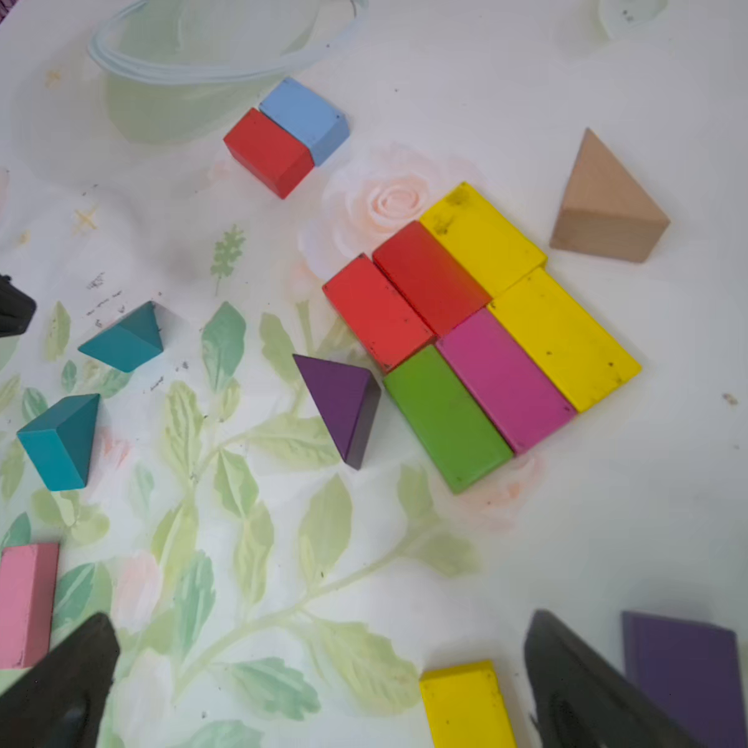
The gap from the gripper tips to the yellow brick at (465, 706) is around 106 mm.
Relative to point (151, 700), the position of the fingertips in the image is higher.
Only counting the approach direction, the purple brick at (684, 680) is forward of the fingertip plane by 26 mm.
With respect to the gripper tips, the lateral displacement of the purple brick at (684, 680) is 125 mm right.
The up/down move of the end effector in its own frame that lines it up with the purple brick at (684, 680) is 59 mm down.
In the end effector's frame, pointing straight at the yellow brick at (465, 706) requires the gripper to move down.
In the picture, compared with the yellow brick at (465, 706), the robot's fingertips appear higher.
